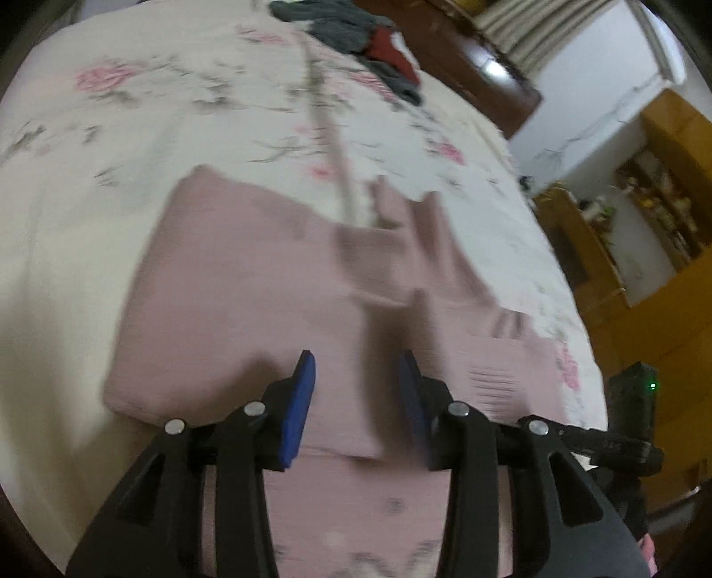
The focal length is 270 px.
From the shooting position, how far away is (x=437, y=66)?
3.330ft

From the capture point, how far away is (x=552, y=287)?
0.517m

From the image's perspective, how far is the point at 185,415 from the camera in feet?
0.302

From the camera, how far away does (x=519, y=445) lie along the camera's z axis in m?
0.063

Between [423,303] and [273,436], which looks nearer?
[273,436]

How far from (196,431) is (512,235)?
23.96 inches

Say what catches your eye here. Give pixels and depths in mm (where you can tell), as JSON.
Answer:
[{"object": "yellow wooden cabinet", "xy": [667, 231]}, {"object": "dark wooden headboard", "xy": [467, 66]}, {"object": "pink knit sweater", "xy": [248, 285], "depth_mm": 147}, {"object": "floral bedsheet", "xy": [134, 110]}]

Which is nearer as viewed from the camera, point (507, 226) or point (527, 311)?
point (527, 311)

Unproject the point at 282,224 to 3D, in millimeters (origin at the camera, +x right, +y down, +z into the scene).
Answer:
(-53, -48, 184)

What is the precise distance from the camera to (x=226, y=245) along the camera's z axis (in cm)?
14.7

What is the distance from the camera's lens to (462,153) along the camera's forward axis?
0.623 m

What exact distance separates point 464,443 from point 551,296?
56.6cm

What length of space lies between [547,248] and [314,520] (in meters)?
0.973

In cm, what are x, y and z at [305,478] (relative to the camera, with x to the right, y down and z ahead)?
(-2.6, 9.2, 11.2)

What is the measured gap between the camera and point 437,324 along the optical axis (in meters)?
0.174

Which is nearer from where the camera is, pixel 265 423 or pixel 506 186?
pixel 265 423

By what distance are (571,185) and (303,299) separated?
2450 millimetres

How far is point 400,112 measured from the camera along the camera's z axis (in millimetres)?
513
